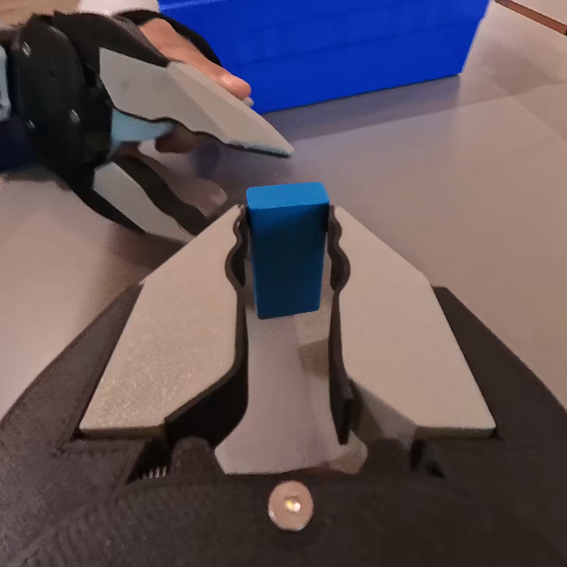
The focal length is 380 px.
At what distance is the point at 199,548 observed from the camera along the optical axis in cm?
5.0

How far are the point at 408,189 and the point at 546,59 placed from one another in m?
0.26

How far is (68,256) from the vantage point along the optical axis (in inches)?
10.01

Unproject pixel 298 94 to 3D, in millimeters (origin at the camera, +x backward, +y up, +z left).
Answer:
(-329, 176, -14)

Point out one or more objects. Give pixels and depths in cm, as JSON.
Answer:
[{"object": "grey table", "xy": [521, 234], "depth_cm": 22.9}, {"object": "blue bin", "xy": [326, 15], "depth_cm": 27.2}]

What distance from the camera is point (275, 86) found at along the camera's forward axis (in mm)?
317

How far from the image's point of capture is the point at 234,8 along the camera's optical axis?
254mm

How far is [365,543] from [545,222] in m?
0.25

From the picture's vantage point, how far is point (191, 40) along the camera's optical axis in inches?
8.46

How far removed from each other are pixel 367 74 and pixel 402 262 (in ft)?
0.97

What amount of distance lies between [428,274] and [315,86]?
211 mm

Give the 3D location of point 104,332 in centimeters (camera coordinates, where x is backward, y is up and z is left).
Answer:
(-8.3, -0.9, 3.8)

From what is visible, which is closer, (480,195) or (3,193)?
(480,195)

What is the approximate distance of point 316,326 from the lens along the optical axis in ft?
0.67

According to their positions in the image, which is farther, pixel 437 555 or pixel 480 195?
pixel 480 195

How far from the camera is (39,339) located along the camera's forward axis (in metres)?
0.22

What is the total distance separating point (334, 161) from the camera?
28.9 cm
